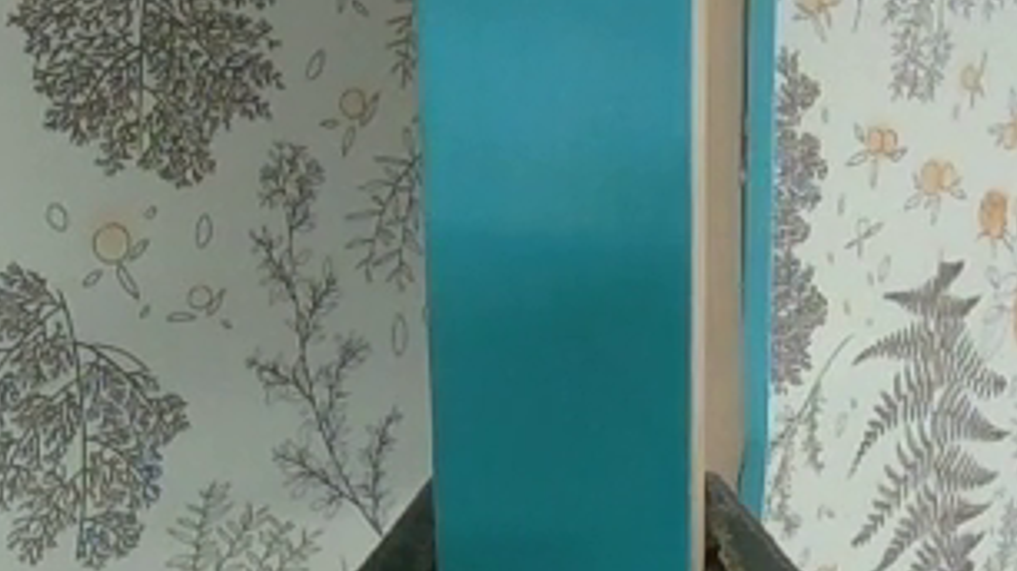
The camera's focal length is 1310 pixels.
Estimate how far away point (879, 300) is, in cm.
48.6
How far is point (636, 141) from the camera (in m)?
0.087
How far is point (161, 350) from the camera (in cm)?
31.9
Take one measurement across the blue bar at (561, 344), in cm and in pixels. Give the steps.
Physical size: about 1.8 cm
Endpoints: (435, 345), (691, 344)
Size in the image = sqrt((691 - 435)^2 + (345 - 344)^2) = 256 px
